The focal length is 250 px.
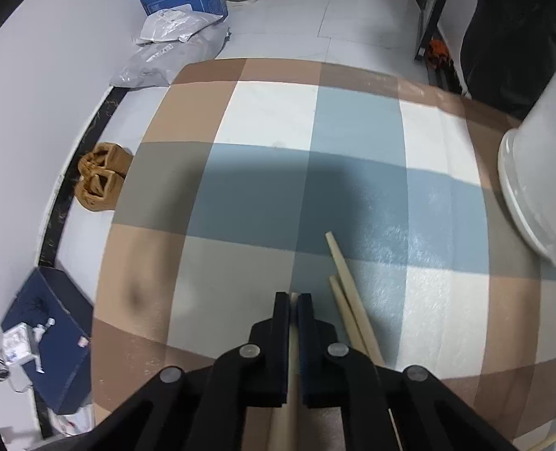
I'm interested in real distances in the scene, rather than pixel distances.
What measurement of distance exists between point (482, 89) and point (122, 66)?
99.8 cm

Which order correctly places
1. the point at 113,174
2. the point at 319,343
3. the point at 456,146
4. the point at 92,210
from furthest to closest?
the point at 92,210 > the point at 113,174 > the point at 456,146 > the point at 319,343

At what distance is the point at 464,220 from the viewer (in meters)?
0.13

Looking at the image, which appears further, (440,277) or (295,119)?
(295,119)

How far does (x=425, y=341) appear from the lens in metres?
0.11

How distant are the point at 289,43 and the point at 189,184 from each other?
2.765 ft

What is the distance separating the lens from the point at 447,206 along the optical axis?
5.16 inches

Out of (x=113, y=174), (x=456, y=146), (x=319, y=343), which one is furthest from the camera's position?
(x=113, y=174)

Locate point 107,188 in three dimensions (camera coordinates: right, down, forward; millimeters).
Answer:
(-389, -89, 479)

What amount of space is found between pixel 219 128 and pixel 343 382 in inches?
6.17

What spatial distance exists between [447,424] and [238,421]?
5.6cm

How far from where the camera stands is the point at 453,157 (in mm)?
141

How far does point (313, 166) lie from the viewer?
144mm

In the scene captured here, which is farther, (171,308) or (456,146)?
(456,146)

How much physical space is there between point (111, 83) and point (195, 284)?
888mm

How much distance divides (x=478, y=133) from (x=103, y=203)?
0.69 metres

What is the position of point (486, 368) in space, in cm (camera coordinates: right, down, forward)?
(12.6, 8.4, 9.5)

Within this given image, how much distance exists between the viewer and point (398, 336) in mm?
110

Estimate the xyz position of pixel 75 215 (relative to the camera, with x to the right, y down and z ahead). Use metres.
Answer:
(-0.599, -0.040, 0.574)

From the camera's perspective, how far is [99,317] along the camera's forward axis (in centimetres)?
12.0

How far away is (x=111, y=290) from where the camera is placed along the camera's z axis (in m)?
0.13

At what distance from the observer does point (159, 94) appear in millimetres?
678
